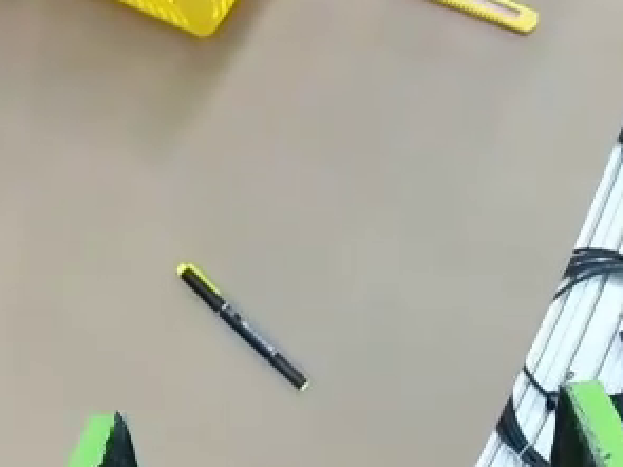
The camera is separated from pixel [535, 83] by 61.7 cm.
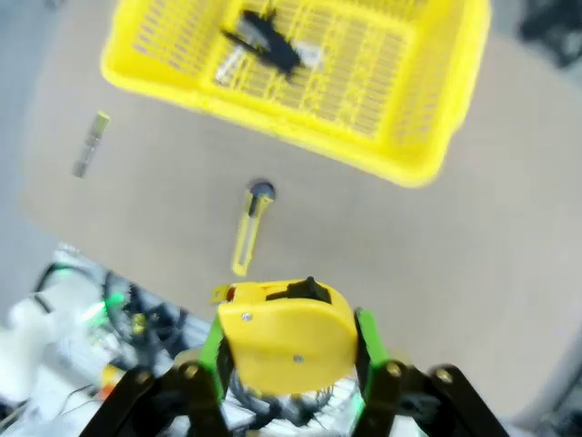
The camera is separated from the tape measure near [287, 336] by 12.2 cm.
